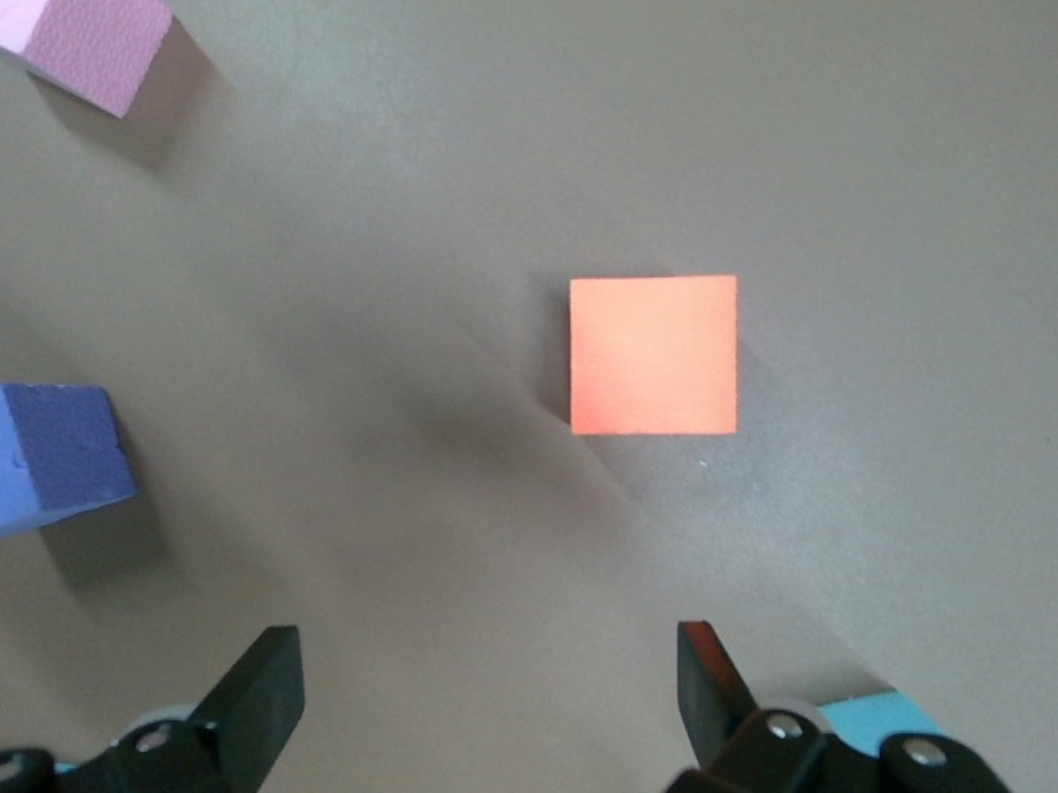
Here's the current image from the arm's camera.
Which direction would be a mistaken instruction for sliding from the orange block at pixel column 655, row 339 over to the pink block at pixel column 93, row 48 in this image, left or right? right
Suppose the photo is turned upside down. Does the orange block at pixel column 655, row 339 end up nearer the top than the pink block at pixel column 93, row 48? yes
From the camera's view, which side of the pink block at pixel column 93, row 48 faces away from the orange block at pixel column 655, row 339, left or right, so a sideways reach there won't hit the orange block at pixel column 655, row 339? left
